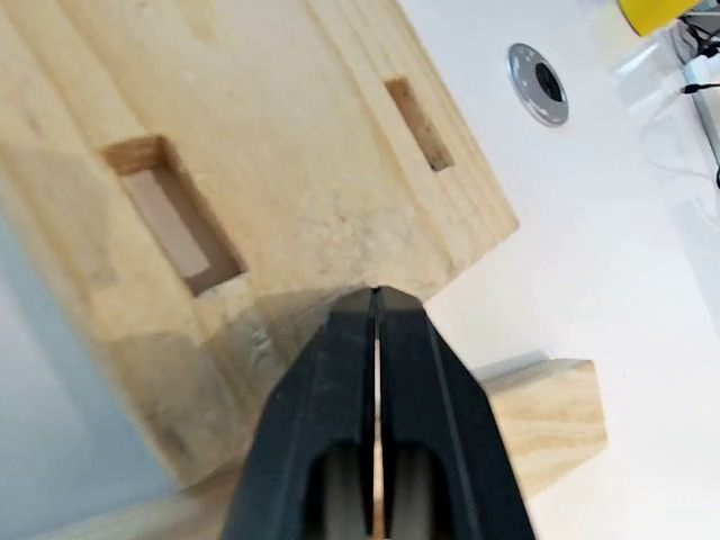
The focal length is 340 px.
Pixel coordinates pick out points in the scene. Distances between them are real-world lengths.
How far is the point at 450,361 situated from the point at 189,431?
2.38 inches

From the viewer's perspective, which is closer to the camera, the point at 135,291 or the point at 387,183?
the point at 135,291

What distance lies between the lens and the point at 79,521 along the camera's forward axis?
0.075 metres

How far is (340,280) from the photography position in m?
0.104

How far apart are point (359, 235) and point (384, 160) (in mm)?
31

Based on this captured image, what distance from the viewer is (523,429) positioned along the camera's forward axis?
0.132 metres

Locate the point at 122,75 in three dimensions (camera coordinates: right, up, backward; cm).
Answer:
(-6.1, 5.3, -8.5)

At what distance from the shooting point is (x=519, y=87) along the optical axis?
0.662 ft

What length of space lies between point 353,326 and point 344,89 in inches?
3.46

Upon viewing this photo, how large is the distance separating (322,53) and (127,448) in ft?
0.426

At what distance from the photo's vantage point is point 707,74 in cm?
45.5

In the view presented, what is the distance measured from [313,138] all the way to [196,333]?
0.068 m

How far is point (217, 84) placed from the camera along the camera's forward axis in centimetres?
9.6

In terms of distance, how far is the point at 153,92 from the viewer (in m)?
0.088

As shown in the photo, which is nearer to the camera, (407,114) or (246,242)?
(246,242)

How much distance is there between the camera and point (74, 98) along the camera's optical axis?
0.081 m

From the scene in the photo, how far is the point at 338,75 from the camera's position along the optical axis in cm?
11.8

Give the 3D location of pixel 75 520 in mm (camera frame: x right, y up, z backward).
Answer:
(-64, -52, -75)

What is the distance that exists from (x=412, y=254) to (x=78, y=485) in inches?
4.20

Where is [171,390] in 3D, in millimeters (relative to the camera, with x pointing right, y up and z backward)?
(-44, -23, -77)
